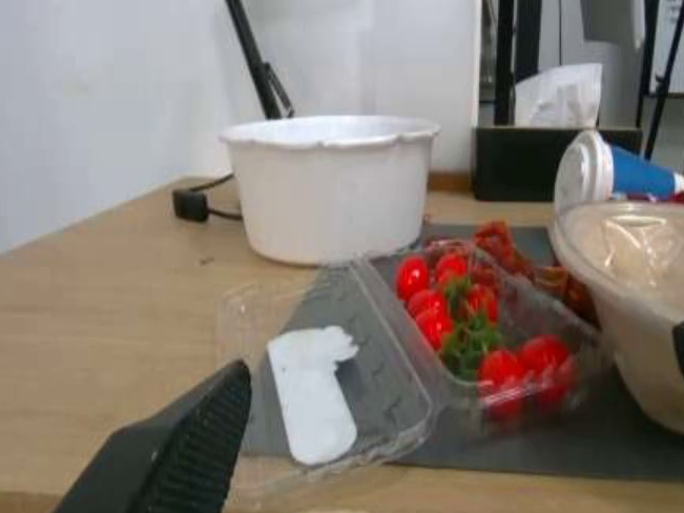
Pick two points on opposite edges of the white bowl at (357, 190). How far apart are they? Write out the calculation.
Physical span ≈ 18.6 cm
Endpoints: (237, 190), (427, 190)
Apparent span = 427 − 237 = 190 px
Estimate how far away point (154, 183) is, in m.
0.892
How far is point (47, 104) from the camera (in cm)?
86.4
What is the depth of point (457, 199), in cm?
74.6
